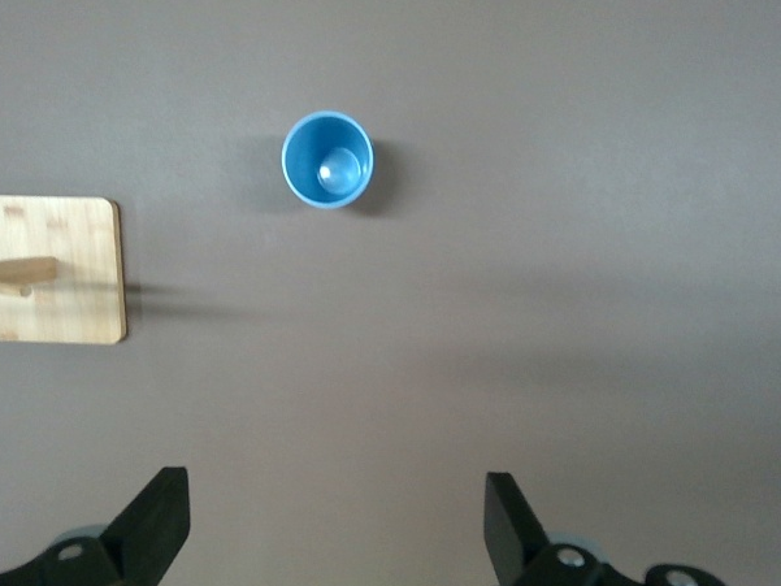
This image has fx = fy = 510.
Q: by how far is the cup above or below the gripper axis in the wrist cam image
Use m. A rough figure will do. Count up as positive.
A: 0.19
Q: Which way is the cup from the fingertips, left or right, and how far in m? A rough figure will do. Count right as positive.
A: -0.03
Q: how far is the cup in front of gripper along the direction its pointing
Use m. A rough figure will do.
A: 0.37
